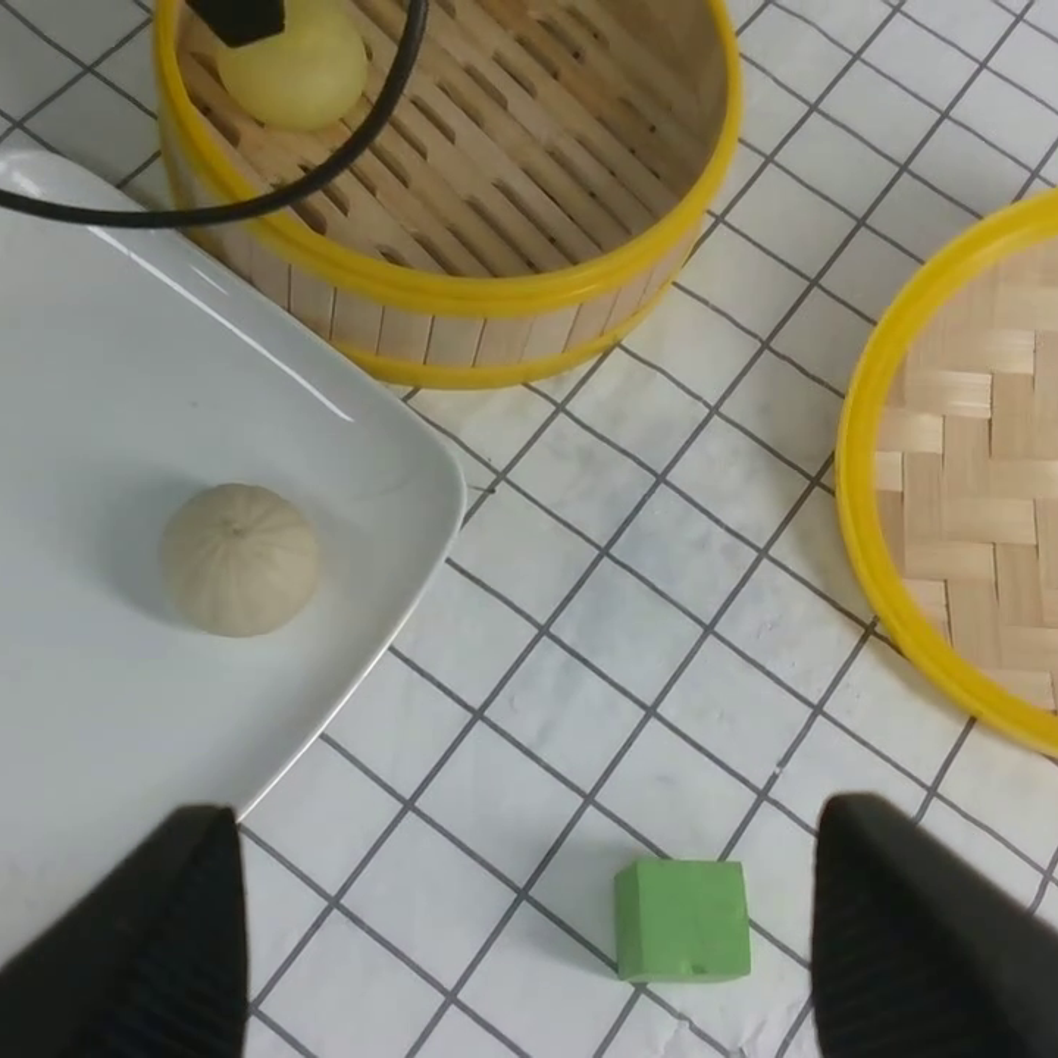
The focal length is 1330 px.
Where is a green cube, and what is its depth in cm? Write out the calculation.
Pixel: (682, 920)
Endpoints: (616, 920), (747, 920)
Size in pixels = 747 - 616 = 131 px
Actual size ~ 4.1 cm
Depth = focal length * actual size / size in pixels = 1330 * 4.1 / 131 = 41.6 cm
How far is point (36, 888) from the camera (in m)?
0.420
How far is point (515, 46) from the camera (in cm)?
55.4
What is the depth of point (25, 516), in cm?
46.8
